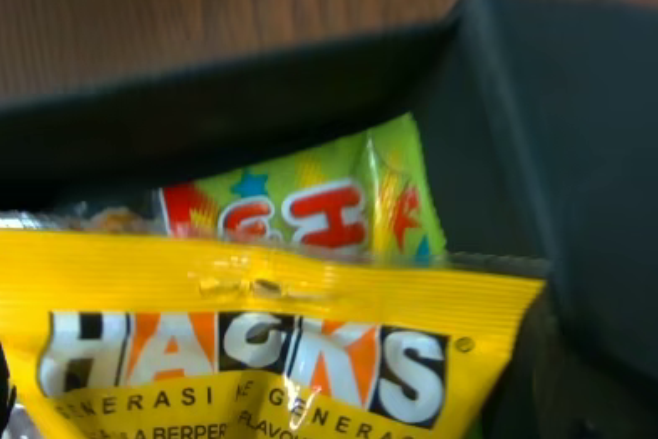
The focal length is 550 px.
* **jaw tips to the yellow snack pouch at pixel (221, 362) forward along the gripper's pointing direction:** 0.6 inches
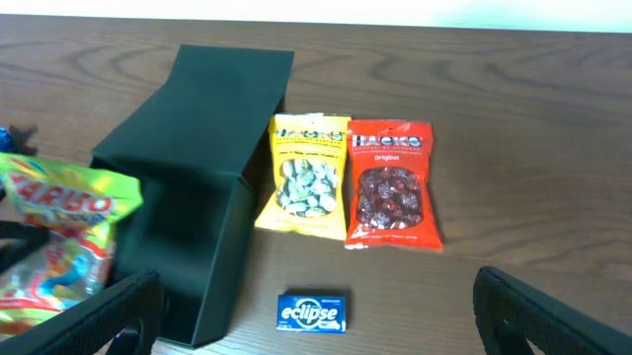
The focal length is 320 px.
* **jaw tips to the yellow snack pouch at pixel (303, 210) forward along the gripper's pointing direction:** 10.7 inches
